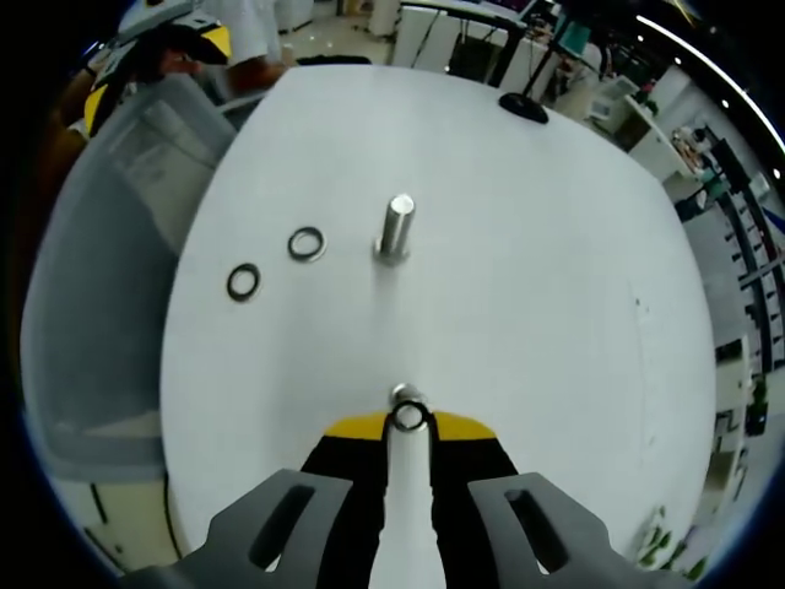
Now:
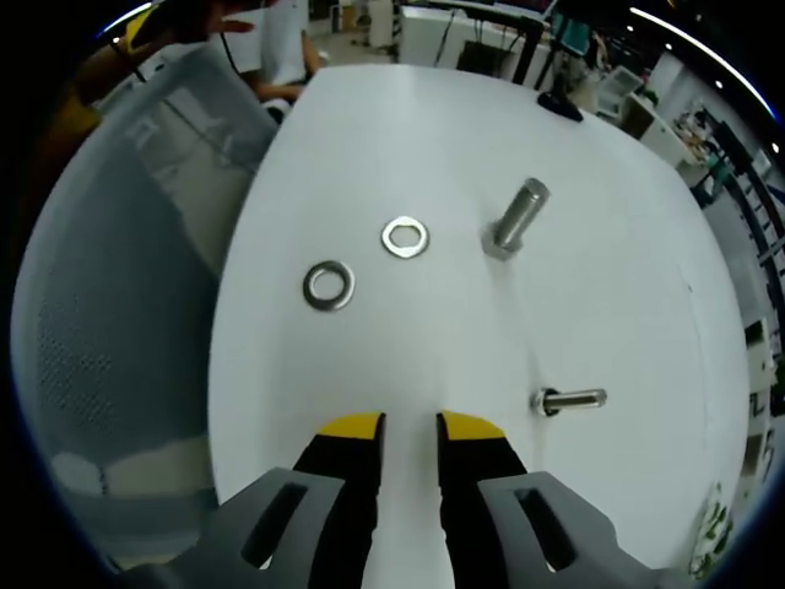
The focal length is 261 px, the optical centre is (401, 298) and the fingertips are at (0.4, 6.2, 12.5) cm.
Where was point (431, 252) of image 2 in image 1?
[327, 256]
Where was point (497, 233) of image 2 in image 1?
[383, 242]
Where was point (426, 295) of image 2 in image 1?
[315, 293]
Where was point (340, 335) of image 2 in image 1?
[251, 323]
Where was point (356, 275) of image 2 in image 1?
[264, 274]
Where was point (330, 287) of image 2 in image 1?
[245, 283]
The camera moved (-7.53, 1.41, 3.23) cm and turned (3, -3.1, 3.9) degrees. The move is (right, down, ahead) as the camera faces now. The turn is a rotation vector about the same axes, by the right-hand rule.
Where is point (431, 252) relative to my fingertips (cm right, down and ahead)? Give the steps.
Match in image 1: (327, 256)
Lens distortion: small
With the camera's turn undone = (327, 256) rotated by (-3, 3.1, -3.9) degrees = (340, 275)
Shift in x = 340 - 431 = -91 px
Pixels from centre = 340 - 401 = -61 px
Depth = (focal length · move right - pixels from centre · move ahead) / shift = (261 · (-7.53) - (-61) · 3.23) / (-91) = (-1965.33 - (-197.03)) / (-91) = -1768.3 / (-91) = 19.4 cm
Right of the camera = (x - centre x) · depth / focal length = (431 - 401) · 19.4 / 261 = 2.2 cm
Down from the camera = (y - centre y) · depth / focal length = (252 - 298) · 19.4 / 261 = -3.4 cm
Offset = (right, down, depth) - fingertips = (2.2, -3.4, 19.4) - (0.4, 6.2, 12.5) = (1.8, -9.6, 6.9) cm
Between the fingers? no
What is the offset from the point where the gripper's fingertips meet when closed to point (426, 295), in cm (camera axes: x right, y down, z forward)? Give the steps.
Match in image 1: (315, 293)
Lens distortion: small
With the camera's turn undone = (315, 293) rotated by (-3, 3.1, -3.9) degrees = (331, 312)
Shift in x = 331 - 426 = -95 px
Pixels from centre = 331 - 401 = -70 px
Depth = (focal length · move right - pixels from centre · move ahead) / shift = (261 · (-7.53) - (-70) · 3.23) / (-95) = (-1965.33 - (-226.1)) / (-95) = -1739.23 / (-95) = 18.3 cm
Right of the camera = (x - centre x) · depth / focal length = (426 - 401) · 18.3 / 261 = 1.8 cm
Down from the camera = (y - centre y) · depth / focal length = (295 - 298) · 18.3 / 261 = -0.2 cm
Offset = (right, down, depth) - fingertips = (1.8, -0.2, 18.3) - (0.4, 6.2, 12.5) = (1.4, -6.4, 5.8) cm
Between the fingers? no
